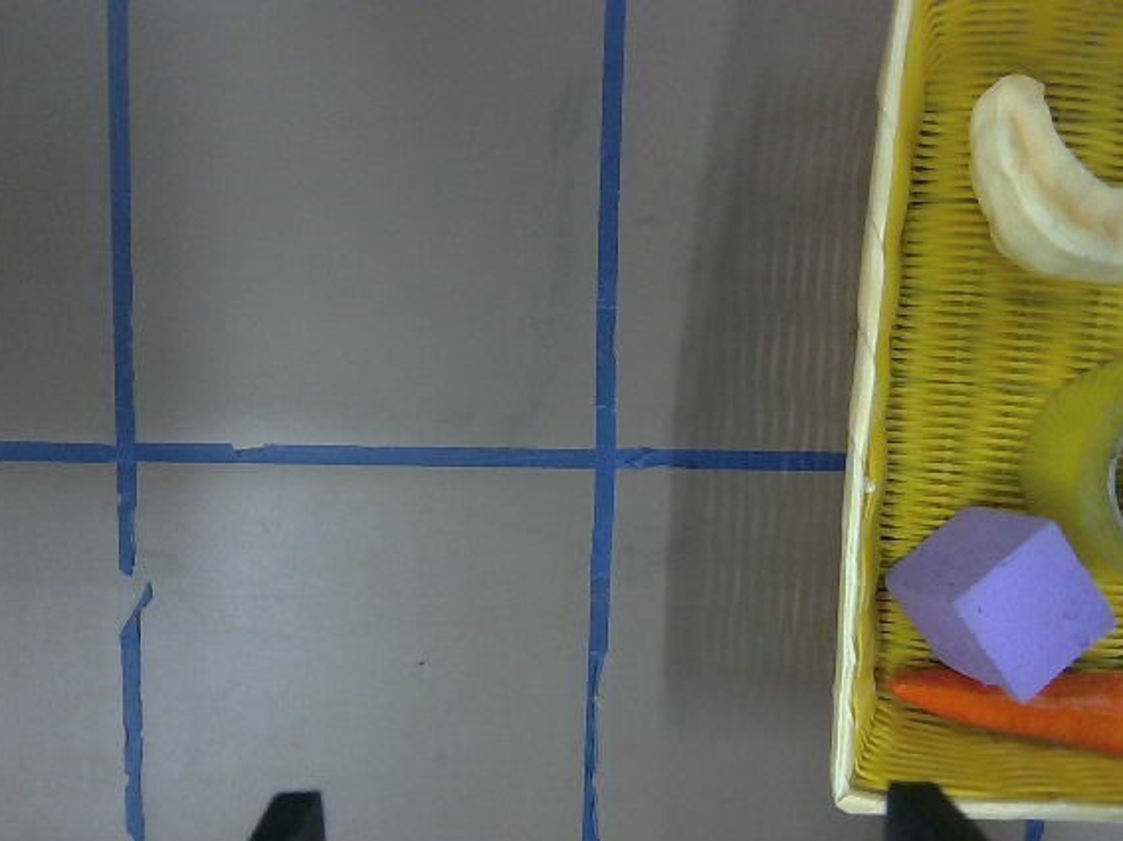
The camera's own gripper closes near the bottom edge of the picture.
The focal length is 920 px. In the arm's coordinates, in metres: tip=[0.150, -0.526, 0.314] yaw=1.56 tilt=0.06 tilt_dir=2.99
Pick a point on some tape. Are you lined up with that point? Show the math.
Tape: pixel (1084, 430)
Going straight down, the gripper lands at: (554, 562)
Error right in the image: about 0.244 m
Error up in the image: about 0.063 m
Image right, in the arm's axes = (cos(yaw), sin(yaw)) = (cos(1.56), sin(1.56)) = (0.011, 1.000)
Image up, in the arm's axes = (-sin(yaw), cos(yaw)) = (-1.000, 0.011)
Move = error right * image right + error up * image up = 0.244 * (0.011, 1.000) + 0.063 * (-1.000, 0.011) = (-0.060, 0.245) m
Target = tip + move = (0.150, -0.526) + (-0.060, 0.245) = (0.090, -0.281) m
Length of the move = sqrt((-0.060)^2 + 0.245^2) = 0.252 m
Lined up (within 0.02 m)? 0.252 >= 0.02, so no
